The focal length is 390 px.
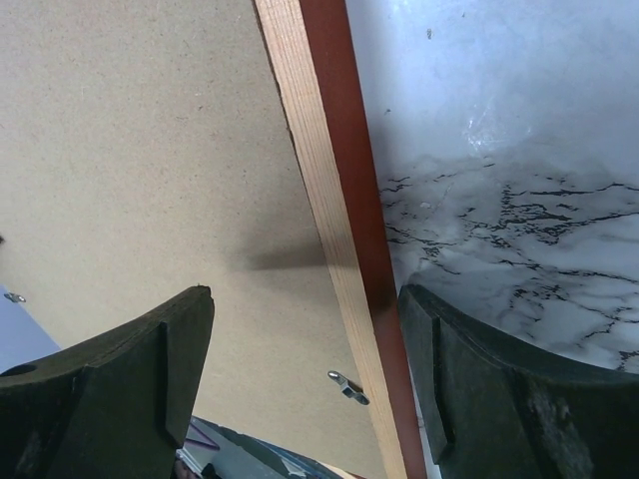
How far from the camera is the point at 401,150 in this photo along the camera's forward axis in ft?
0.390

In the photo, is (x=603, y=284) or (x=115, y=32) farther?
(x=115, y=32)

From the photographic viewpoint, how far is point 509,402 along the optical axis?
65 millimetres

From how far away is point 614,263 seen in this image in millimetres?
100

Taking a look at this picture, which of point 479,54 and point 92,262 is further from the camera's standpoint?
point 92,262

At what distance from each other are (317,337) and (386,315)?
0.140 feet

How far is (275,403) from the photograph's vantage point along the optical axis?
0.248m

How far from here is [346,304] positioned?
0.490 feet

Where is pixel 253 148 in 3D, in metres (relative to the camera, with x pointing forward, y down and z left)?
(0.137, -0.033, 0.024)

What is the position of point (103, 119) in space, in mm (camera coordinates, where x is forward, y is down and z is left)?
(174, -55, 98)

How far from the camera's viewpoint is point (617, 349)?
0.373ft

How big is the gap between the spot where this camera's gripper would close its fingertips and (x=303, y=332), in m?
0.044

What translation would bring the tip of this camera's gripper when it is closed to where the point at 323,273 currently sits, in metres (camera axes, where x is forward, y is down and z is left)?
(0.004, -0.007, -0.007)

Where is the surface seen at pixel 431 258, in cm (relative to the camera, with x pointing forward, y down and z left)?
(13.6, 0.6, -3.8)

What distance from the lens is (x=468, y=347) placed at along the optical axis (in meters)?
0.084

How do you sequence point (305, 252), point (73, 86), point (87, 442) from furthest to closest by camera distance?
point (73, 86) > point (305, 252) > point (87, 442)

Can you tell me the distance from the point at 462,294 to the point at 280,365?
4.67 inches

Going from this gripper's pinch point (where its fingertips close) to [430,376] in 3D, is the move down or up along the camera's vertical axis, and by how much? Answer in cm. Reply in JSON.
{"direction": "down", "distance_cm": 1.9}

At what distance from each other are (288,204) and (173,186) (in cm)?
6.3

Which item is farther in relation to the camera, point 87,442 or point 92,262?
point 92,262

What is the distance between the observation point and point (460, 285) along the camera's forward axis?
135mm

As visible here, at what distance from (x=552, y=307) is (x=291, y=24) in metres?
0.110

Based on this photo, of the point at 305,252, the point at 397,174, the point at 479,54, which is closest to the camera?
the point at 479,54

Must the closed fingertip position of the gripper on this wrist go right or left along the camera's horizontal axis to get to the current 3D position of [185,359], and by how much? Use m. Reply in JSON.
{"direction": "left", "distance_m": 0.035}

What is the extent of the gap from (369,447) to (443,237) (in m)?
0.150

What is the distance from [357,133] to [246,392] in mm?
204

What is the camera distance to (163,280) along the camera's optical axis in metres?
0.229
